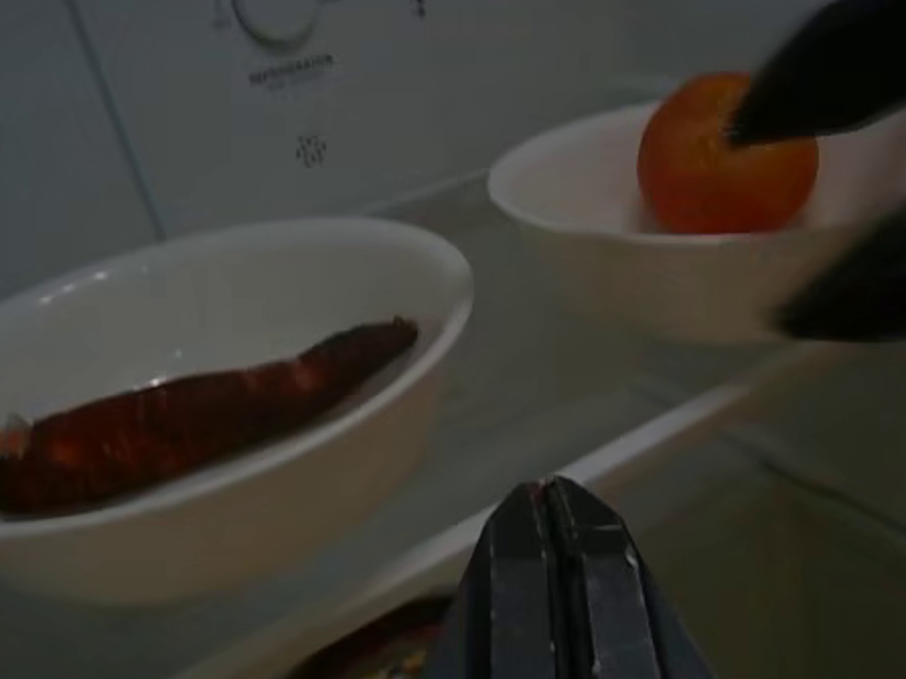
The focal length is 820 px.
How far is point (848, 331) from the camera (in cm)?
14.9
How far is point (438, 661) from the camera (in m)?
0.08
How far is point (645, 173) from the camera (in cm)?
30.9
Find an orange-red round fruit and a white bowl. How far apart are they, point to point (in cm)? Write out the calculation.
Orange-red round fruit: pixel (704, 185), depth ≈ 29.2 cm
White bowl: pixel (240, 296), depth ≈ 27.7 cm
Offset in the image plane ≈ 16.8 cm
Depth offset = 29.2 - 27.7 = 1.5 cm
Straight-line distance = sqrt(offset in the image plane^2 + depth offset^2) = sqrt(16.8^2 + 1.5^2) = 16.9 cm
